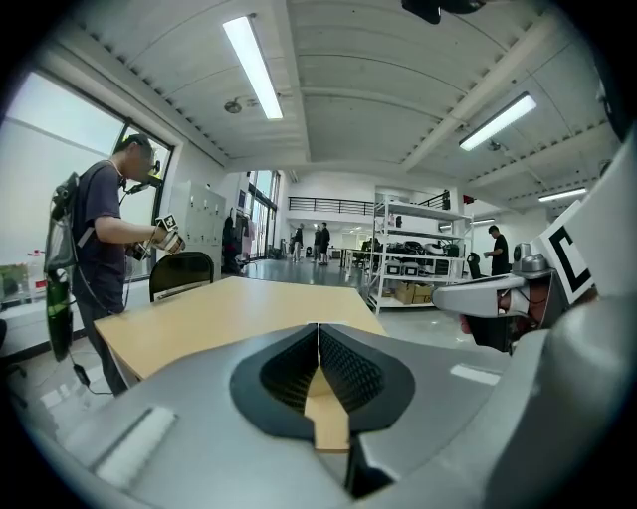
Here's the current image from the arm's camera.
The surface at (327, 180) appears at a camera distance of 4.65 metres.
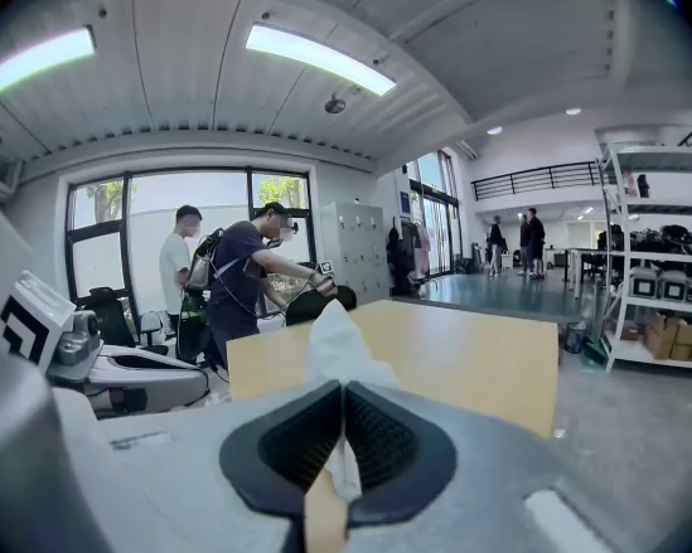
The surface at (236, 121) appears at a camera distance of 1.64 metres.
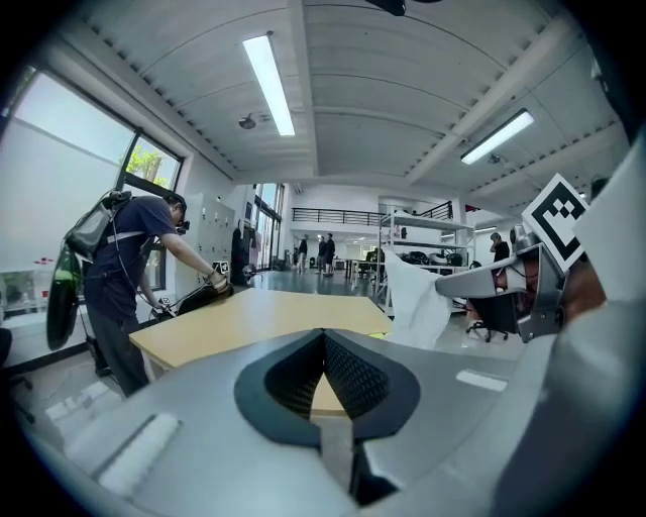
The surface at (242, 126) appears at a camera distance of 1.22 metres.
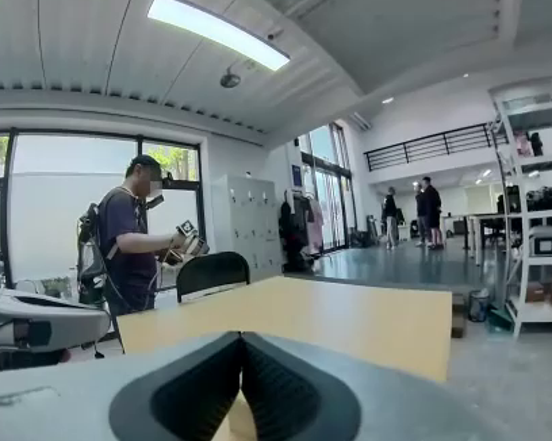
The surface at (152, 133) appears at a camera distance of 2.21 metres.
